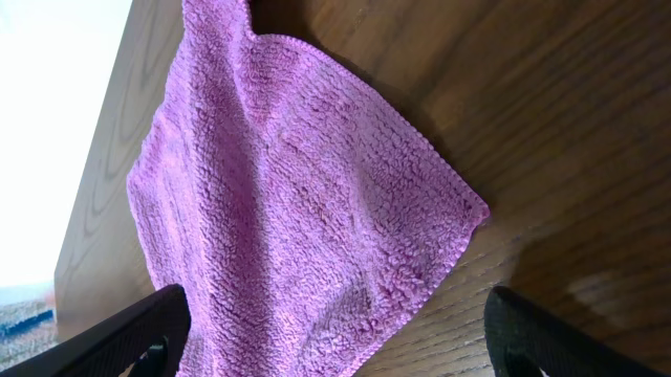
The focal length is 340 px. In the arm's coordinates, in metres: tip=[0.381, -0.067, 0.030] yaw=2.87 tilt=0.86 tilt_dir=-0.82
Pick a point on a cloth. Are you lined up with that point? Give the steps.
Cloth: at (308, 215)
Where the gripper would land if lowered straight down: (400, 285)
Error right in the picture ≈ -0.053 m
Error up in the picture ≈ 0.020 m
Picture right, in the arm's axes = (cos(yaw), sin(yaw)) = (cos(2.87), sin(2.87)) = (-0.963, 0.268)
Picture up, in the arm's axes = (-sin(yaw), cos(yaw)) = (-0.268, -0.963)
Move = error right × picture right + error up × picture up = -0.053 × (-0.963, 0.268) + 0.020 × (-0.268, -0.963) = (0.046, -0.033) m
Goal = tip + move = (0.381, -0.067) + (0.046, -0.033) = (0.427, -0.100) m
Distance to move = √(0.046² + (-0.033)²) = 0.057 m
Lined up (within 0.02 m)? 0.057 ≥ 0.02, so no
